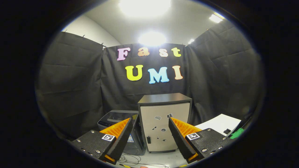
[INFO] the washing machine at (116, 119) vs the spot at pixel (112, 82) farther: the spot at pixel (112, 82)
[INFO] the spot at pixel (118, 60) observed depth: 125.0 cm
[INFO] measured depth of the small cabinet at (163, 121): 51.3 cm
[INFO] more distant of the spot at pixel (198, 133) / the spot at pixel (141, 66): the spot at pixel (141, 66)
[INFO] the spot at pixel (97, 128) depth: 79.7 cm
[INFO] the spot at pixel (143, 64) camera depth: 134.5 cm
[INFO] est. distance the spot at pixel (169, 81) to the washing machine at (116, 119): 106.1 cm
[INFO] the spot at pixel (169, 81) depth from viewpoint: 131.6 cm
